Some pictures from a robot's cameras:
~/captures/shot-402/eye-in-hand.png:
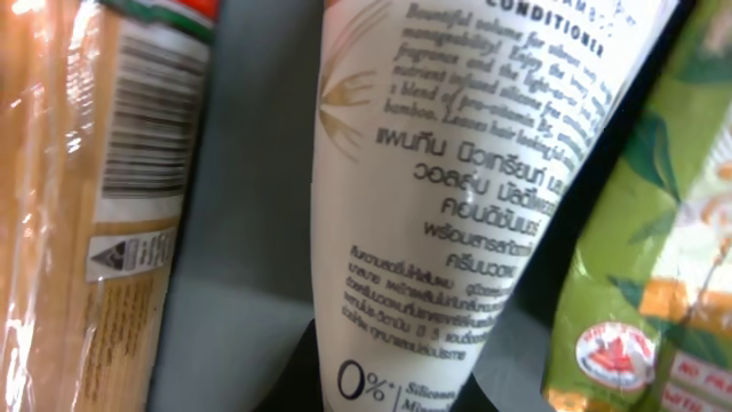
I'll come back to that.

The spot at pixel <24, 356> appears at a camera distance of eight centimetres.
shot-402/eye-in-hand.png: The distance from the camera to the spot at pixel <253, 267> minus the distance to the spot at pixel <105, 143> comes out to three centimetres.
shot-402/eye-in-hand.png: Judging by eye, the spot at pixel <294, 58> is ten centimetres from the camera.
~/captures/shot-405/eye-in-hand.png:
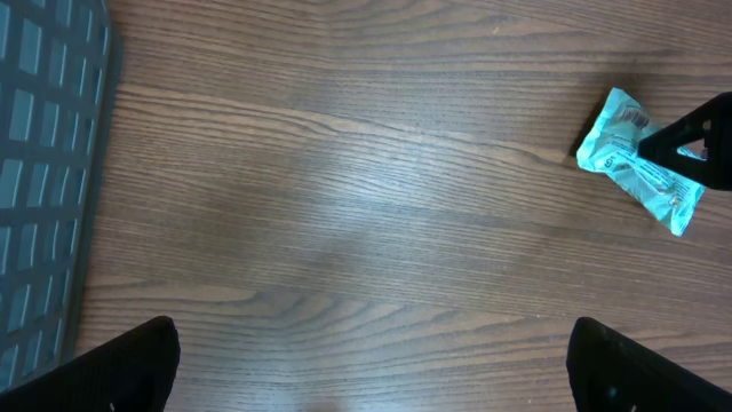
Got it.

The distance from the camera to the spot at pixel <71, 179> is twenty-seven centimetres.
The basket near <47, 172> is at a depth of twenty-four centimetres.
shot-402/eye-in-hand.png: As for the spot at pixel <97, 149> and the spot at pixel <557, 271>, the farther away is the spot at pixel <557, 271>.
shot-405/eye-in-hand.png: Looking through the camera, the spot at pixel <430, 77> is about thirty-four centimetres away.
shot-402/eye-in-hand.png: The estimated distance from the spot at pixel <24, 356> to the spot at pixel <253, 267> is five centimetres.
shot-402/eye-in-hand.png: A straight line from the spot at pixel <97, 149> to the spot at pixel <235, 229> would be four centimetres long.
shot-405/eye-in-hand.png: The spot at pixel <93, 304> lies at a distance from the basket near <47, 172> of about thirteen centimetres.
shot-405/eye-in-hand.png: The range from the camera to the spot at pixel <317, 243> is thirty-three centimetres.
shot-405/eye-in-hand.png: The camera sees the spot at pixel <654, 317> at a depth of thirty-seven centimetres.
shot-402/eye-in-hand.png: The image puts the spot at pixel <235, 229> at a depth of eleven centimetres.
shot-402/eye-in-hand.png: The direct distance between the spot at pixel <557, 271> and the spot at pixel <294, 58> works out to nine centimetres.
